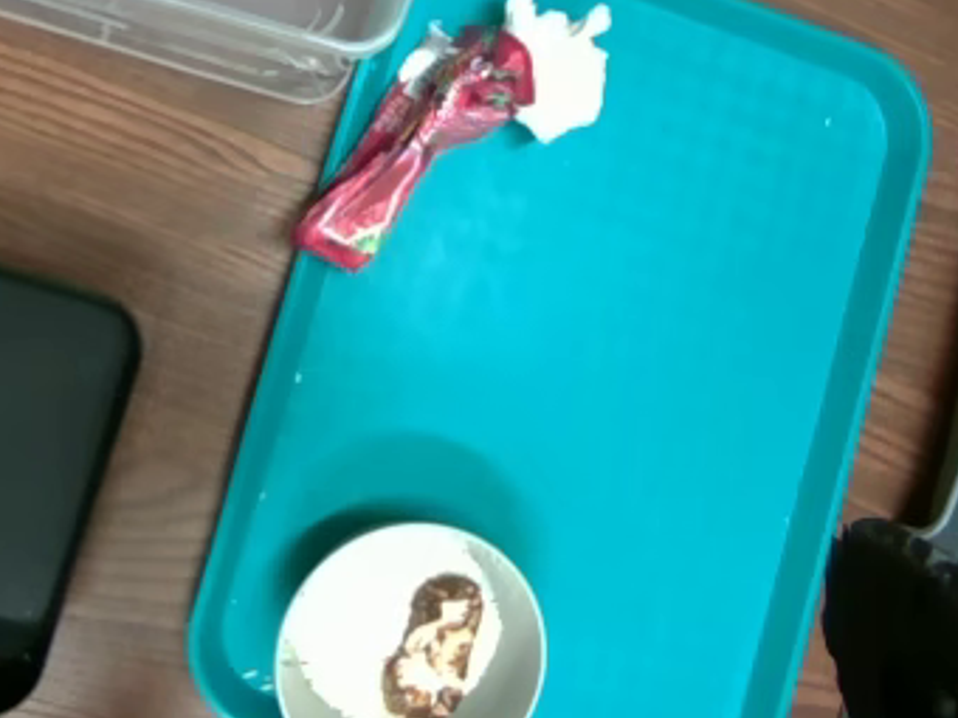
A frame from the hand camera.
[request] Which direction, left or right, would the tissue travel in this view if relocated to the gripper's other side?
(1) right
(2) left
[reply] 2
[request] A sideways reach starts at the tissue and ends at the wrapper. Which image direction is that, right or left?
(1) left
(2) right
[reply] 1
